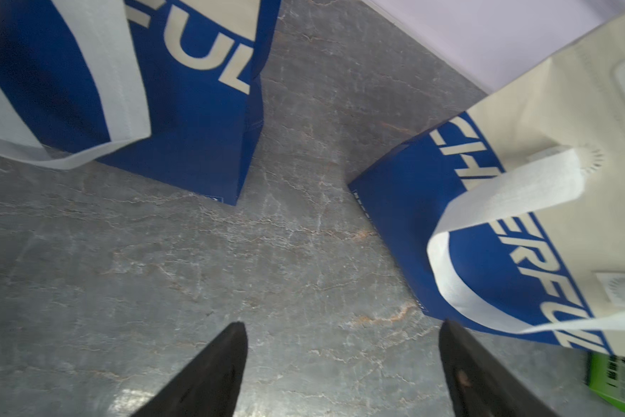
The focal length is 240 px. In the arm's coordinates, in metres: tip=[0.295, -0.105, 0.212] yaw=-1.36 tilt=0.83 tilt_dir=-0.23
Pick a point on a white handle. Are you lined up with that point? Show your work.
White handle: pixel (90, 10)
Spot straight below the gripper: (264, 293)
Offset right in the image: about -0.096 m
Offset up in the image: about 0.105 m
Image right, in the arm's axes = (cos(yaw), sin(yaw)) = (cos(-1.36), sin(-1.36)) = (0.209, -0.978)
Image up, in the arm's axes = (-sin(yaw), cos(yaw)) = (0.978, 0.209)
Move = offset right * image right + offset up * image up = -0.096 * (0.209, -0.978) + 0.105 * (0.978, 0.209) = (0.083, 0.116) m
New position = tip + move = (0.295, -0.105) + (0.083, 0.116) = (0.378, 0.011) m
Distance to move = sqrt(0.083^2 + 0.116^2) = 0.143 m
Lined up (within 0.02 m)? 0.143 >= 0.02, so no
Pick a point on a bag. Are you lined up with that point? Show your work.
Bag: pixel (556, 268)
Spot straight below the gripper: (264, 293)
Offset right in the image: about 0.170 m
Offset up in the image: about 0.025 m
Image right, in the arm's axes = (cos(yaw), sin(yaw)) = (cos(-1.36), sin(-1.36)) = (0.209, -0.978)
Image up, in the arm's axes = (-sin(yaw), cos(yaw)) = (0.978, 0.209)
Move = offset right * image right + offset up * image up = 0.170 * (0.209, -0.978) + 0.025 * (0.978, 0.209) = (0.060, -0.161) m
New position = tip + move = (0.295, -0.105) + (0.060, -0.161) = (0.355, -0.266) m
Distance to move = sqrt(0.060^2 + (-0.161)^2) = 0.172 m
Lined up (within 0.02 m)? 0.172 >= 0.02, so no
